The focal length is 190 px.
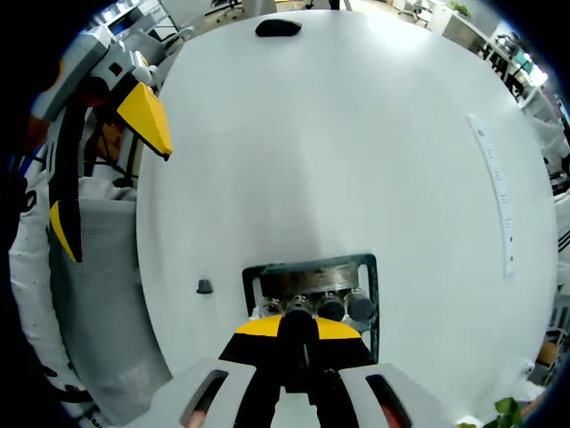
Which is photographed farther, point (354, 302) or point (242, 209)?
point (242, 209)

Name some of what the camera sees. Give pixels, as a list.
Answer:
- stopper (300, 319)

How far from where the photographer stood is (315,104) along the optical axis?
8.10 inches

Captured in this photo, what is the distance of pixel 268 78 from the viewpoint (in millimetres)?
217

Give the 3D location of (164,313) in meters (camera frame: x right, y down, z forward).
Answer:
(-0.178, 0.118, 0.195)

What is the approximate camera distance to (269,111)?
0.21 metres

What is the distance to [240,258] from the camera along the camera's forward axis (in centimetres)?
19.4

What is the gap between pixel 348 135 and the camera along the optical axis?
0.20 m

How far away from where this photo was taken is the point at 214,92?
8.78 inches

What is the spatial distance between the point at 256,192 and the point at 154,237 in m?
0.16

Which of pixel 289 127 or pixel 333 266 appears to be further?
pixel 289 127

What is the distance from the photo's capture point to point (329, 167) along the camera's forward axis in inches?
7.71

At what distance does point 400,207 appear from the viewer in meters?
0.19

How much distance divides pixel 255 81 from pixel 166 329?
1.256 ft

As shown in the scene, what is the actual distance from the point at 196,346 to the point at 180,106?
367mm

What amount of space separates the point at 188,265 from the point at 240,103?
22.4 cm

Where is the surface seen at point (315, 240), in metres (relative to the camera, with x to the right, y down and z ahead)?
(0.022, 0.013, 0.189)

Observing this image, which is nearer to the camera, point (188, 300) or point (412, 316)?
point (412, 316)
